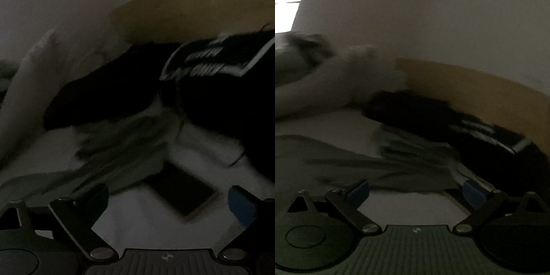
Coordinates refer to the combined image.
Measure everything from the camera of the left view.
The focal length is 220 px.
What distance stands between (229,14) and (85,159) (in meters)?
0.61

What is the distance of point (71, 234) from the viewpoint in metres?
0.07

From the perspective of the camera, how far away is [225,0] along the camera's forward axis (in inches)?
22.51

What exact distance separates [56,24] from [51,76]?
0.55 metres

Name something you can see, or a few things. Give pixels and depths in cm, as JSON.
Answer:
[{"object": "dark flat slab", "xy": [183, 192], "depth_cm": 36.2}, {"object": "headboard", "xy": [231, 3], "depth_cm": 56.3}]

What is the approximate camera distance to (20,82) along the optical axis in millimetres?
850

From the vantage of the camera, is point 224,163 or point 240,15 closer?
point 224,163

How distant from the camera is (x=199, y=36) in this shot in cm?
77.2

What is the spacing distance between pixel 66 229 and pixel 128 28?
129.7 centimetres

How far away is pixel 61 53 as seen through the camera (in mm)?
915

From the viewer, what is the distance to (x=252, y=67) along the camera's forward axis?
0.35 meters

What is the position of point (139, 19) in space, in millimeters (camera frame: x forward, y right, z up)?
(1047, -4, 603)

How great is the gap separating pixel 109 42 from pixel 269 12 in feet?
2.45

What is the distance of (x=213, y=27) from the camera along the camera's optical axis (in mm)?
686

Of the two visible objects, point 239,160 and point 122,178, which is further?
point 122,178

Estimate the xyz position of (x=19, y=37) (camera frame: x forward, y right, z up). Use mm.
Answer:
(1152, -746, 603)

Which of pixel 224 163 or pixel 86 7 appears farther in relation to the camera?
pixel 86 7

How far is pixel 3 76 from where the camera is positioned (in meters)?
0.85
